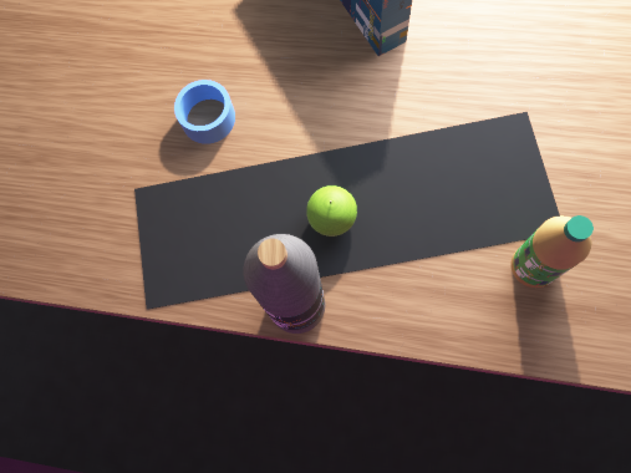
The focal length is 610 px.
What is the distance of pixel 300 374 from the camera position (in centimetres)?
165.0

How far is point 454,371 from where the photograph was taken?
1632mm

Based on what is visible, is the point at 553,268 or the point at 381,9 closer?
the point at 553,268

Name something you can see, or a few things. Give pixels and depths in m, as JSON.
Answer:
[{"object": "bottle", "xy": [285, 281], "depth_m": 0.670}]

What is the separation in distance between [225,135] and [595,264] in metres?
0.615

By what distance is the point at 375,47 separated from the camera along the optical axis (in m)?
1.045

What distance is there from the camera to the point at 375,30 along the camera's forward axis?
3.292 ft

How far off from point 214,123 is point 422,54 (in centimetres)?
37.5

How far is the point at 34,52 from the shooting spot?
1099 millimetres

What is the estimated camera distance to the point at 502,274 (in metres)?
0.933

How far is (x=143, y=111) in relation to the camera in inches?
41.33

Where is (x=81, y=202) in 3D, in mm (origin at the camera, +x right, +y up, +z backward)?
(-397, 58, -1007)

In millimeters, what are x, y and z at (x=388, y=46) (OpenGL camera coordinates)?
(123, 321, -1041)

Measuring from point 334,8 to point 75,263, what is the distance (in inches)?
24.84

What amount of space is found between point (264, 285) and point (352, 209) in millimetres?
279

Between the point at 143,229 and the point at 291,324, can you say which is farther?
the point at 143,229

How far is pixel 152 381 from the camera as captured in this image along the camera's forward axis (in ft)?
5.463
